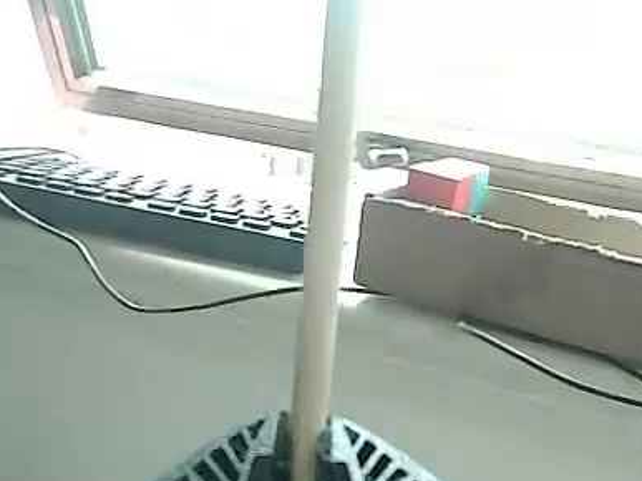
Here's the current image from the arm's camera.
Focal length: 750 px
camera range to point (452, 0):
72.1 cm
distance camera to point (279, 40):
82.6 cm
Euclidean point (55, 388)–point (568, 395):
34.3 cm
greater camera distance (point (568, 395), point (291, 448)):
Point (568, 395)
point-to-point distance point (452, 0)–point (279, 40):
19.9 cm
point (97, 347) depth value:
49.6 cm
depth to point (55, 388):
51.7 cm
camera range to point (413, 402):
41.7 cm
